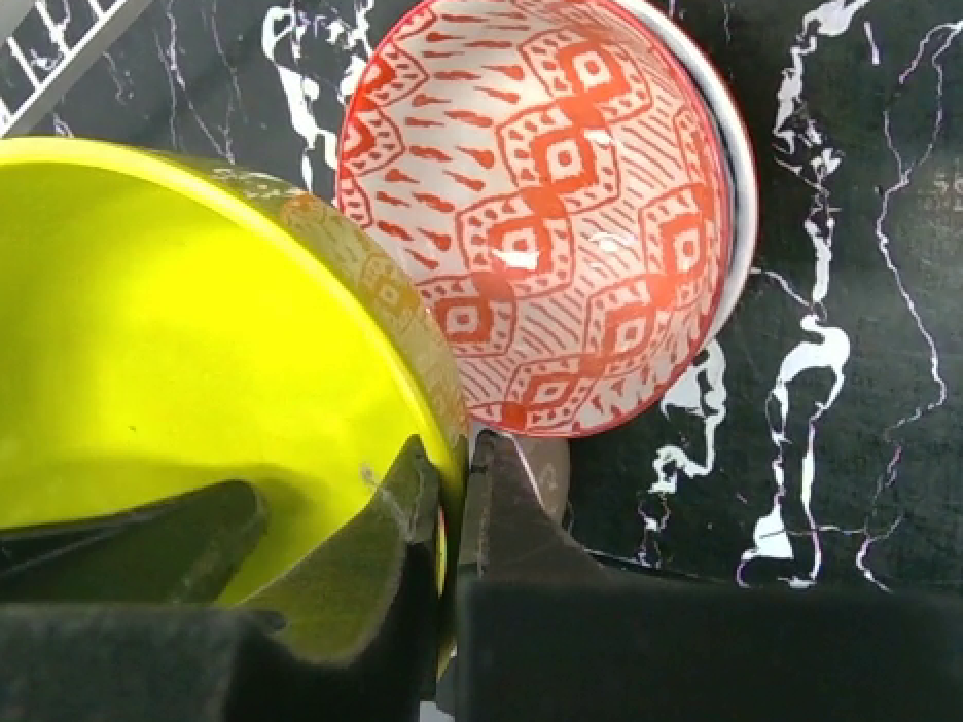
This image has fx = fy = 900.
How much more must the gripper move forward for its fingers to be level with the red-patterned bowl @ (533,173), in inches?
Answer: Around 5.3 inches.
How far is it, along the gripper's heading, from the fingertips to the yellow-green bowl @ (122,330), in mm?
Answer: Around 34 millimeters.
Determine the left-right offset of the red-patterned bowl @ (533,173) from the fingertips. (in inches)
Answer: 0.7 inches to the right.
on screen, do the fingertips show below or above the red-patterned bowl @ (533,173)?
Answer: Below.
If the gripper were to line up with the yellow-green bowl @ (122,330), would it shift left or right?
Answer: Left.
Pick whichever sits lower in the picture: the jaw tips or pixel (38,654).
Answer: Pixel (38,654).
